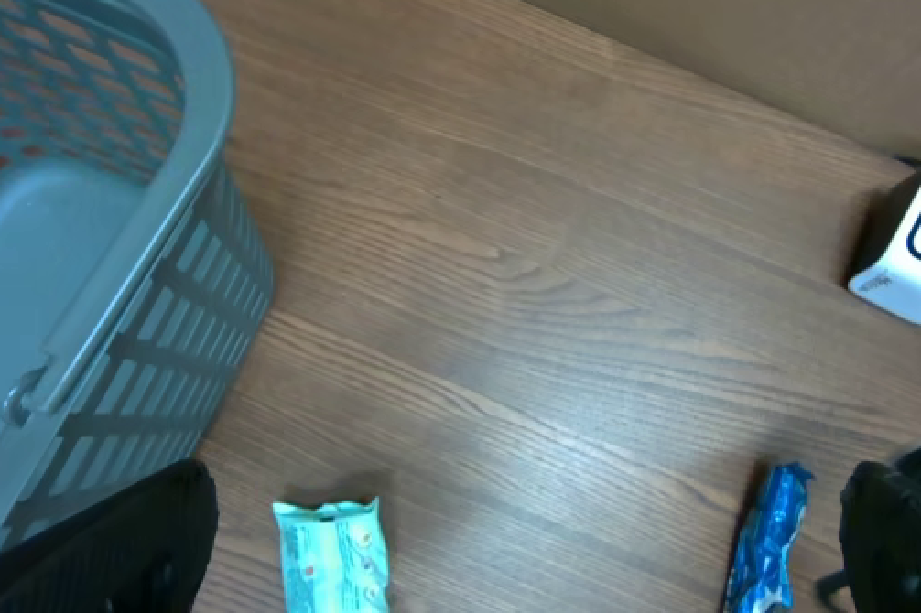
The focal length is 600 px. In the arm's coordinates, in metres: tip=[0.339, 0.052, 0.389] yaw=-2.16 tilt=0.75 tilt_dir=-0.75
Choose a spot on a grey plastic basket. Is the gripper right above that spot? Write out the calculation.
Grey plastic basket: at (105, 277)
Going straight down, the gripper lands at: (447, 464)
Error right in the picture ≈ -0.133 m
Error up in the picture ≈ 0.066 m
Picture right, in the arm's axes = (cos(yaw), sin(yaw)) = (cos(-2.16), sin(-2.16)) = (-0.556, -0.831)
Picture up, in the arm's axes = (-sin(yaw), cos(yaw)) = (0.831, -0.556)
Move = error right × picture right + error up × picture up = -0.133 × (-0.556, -0.831) + 0.066 × (0.831, -0.556) = (0.129, 0.074) m
Target = tip + move = (0.339, 0.052) + (0.129, 0.074) = (0.468, 0.126) m
Length of the move = √(0.129² + 0.074²) = 0.149 m
Lined up (within 0.02 m)? 0.149 ≥ 0.02, so no
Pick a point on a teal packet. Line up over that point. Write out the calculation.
Teal packet: at (332, 537)
Going straight down, the gripper lands at: (447, 464)
Error right in the picture ≈ -0.079 m
Error up in the picture ≈ -0.049 m
Picture right, in the arm's axes = (cos(yaw), sin(yaw)) = (cos(-2.16), sin(-2.16)) = (-0.556, -0.831)
Picture up, in the arm's axes = (-sin(yaw), cos(yaw)) = (0.831, -0.556)
Move = error right × picture right + error up × picture up = -0.079 × (-0.556, -0.831) + (-0.049) × (0.831, -0.556) = (0.003, 0.093) m
Target = tip + move = (0.339, 0.052) + (0.003, 0.093) = (0.342, 0.145) m
Length of the move = √(0.003² + 0.093²) = 0.093 m
Lined up to begin with (within 0.02 m)? 0.093 ≥ 0.02, so no
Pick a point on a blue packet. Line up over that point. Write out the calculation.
Blue packet: at (768, 542)
Going straight down, the gripper lands at: (447, 464)
Error right in the picture ≈ 0.244 m
Error up in the picture ≈ -0.056 m
Picture right, in the arm's axes = (cos(yaw), sin(yaw)) = (cos(-2.16), sin(-2.16)) = (-0.556, -0.831)
Picture up, in the arm's axes = (-sin(yaw), cos(yaw)) = (0.831, -0.556)
Move = error right × picture right + error up × picture up = 0.244 × (-0.556, -0.831) + (-0.056) × (0.831, -0.556) = (-0.182, -0.172) m
Target = tip + move = (0.339, 0.052) + (-0.182, -0.172) = (0.157, -0.120) m
Length of the move = √((-0.182)² + (-0.172)²) = 0.250 m
Lined up to begin with (within 0.02 m)? 0.250 ≥ 0.02, so no
